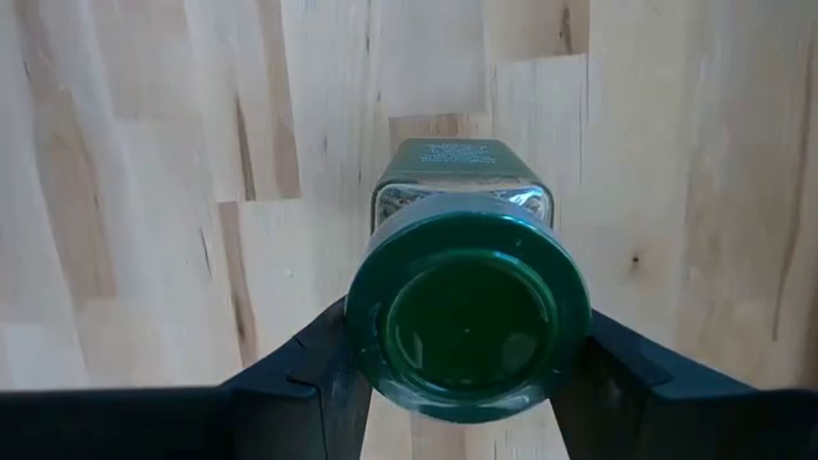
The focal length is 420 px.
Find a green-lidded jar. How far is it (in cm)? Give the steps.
Pixel: (469, 308)
Endpoints: (367, 255), (589, 310)
Size in pixels = √((589 - 367)² + (310 - 255)²) = 229 px
Actual size ≈ 4.2 cm
Depth = focal length × actual size / size in pixels = 420 × 4.2 / 229 = 7.7 cm
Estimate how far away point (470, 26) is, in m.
0.18
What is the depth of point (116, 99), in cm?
19.3
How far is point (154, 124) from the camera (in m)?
0.20
